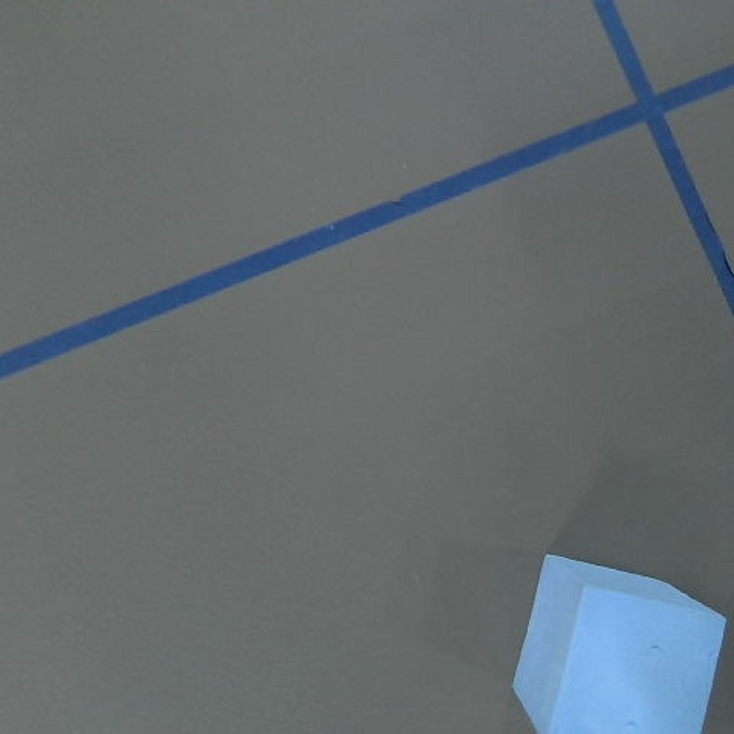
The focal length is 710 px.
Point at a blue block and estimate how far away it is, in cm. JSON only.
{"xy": [621, 650], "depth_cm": 27.5}
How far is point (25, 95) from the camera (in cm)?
31.6
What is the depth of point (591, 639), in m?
0.28
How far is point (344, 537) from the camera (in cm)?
32.8
